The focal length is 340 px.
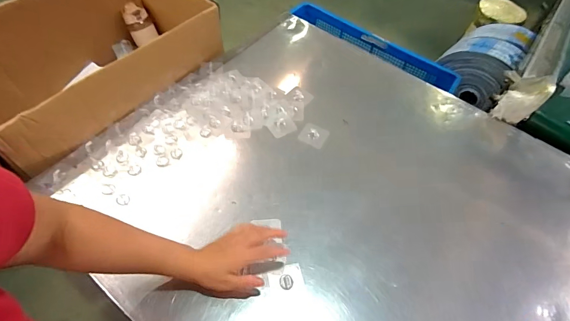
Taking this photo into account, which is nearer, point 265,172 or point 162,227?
point 162,227

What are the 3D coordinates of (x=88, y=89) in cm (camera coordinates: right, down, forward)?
(-38.2, -13.9, 65.3)

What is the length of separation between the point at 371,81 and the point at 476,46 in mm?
1098

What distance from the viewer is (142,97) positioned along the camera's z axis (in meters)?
0.752

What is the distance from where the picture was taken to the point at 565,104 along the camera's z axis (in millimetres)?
817

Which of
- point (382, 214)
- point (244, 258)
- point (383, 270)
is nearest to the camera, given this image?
point (244, 258)

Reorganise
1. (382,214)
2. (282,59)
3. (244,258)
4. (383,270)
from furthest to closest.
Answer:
(282,59), (382,214), (383,270), (244,258)

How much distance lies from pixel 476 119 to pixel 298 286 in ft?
1.872

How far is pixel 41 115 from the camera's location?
1.978ft

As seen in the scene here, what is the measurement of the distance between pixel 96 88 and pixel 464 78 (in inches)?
61.72

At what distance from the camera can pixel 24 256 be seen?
1.248 ft

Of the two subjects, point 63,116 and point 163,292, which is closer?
point 163,292

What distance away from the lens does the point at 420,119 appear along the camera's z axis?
0.770 m

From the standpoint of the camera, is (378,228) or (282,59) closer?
(378,228)

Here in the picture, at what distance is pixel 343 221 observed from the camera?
62.1cm

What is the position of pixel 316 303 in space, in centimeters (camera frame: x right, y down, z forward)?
(5.1, 23.0, 54.3)

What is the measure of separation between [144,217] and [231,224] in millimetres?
155

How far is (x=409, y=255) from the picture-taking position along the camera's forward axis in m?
0.580

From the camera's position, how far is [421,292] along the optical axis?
54.7 cm

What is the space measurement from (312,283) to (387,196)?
0.222 metres

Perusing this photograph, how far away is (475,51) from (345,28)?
0.623m

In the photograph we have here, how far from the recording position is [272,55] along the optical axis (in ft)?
2.842

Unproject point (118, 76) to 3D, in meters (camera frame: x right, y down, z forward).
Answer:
(-0.343, -0.173, 0.692)
